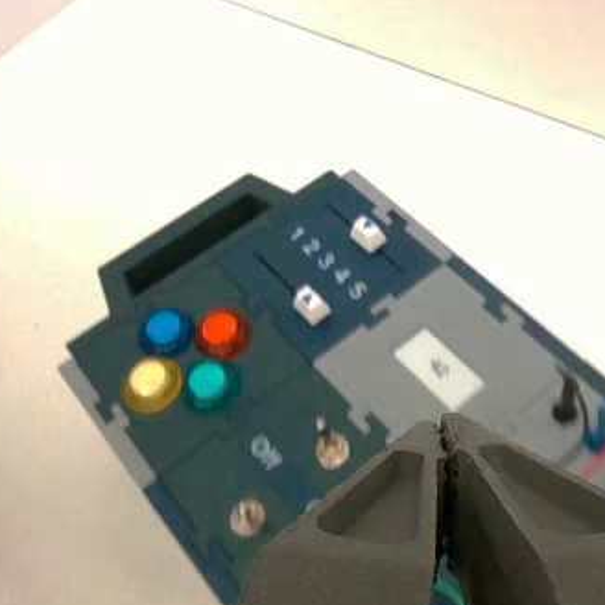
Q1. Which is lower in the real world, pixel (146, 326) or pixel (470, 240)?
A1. pixel (470, 240)

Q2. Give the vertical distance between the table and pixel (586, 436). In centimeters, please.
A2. roughly 8.9 cm

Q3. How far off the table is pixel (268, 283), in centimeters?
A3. roughly 8.8 cm

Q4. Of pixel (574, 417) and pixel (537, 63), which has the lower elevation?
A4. pixel (537, 63)

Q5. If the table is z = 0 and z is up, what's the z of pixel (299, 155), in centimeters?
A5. roughly 0.0 cm

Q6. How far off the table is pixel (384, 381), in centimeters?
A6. roughly 8.7 cm

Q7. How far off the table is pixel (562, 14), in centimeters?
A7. roughly 9.8 cm

